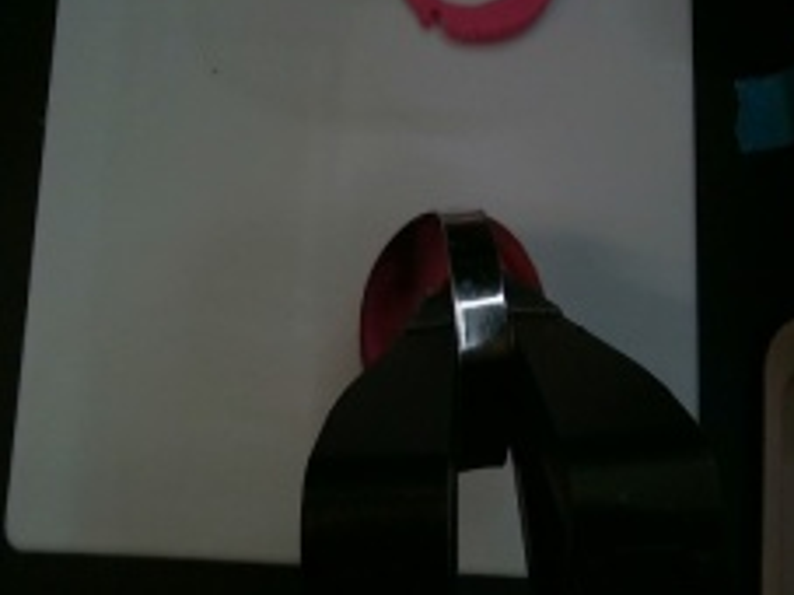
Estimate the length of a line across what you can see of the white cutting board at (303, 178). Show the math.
Physical span ≈ 25.0 cm
Edges: (43, 178), (694, 178)
Span in pixels = 694 − 43 = 651 px
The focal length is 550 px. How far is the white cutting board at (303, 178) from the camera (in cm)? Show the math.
Depth = focal length × physical span ÷ span in pixels = 550 × 25.0 ÷ 651 = 21.1 cm
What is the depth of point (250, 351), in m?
0.202
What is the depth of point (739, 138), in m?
0.210
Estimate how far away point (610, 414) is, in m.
0.079
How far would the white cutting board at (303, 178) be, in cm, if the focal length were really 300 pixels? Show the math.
Depth = focal length × physical span ÷ span in pixels = 300 × 25.0 ÷ 651 = 11.5 cm
